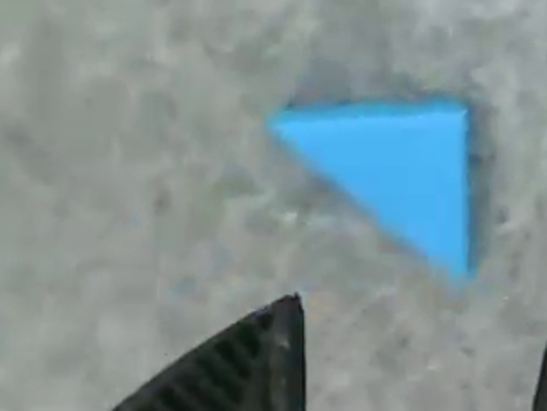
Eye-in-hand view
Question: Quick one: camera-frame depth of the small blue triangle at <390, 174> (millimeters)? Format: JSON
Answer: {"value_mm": 142}

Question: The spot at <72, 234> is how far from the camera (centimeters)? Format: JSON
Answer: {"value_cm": 16.7}

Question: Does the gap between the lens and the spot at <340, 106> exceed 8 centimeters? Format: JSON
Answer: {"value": true}

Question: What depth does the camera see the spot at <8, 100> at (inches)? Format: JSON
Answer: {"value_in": 6.1}

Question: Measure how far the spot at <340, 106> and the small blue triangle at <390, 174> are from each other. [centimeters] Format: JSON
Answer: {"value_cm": 1.5}

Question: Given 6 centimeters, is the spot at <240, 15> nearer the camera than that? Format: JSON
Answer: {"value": false}

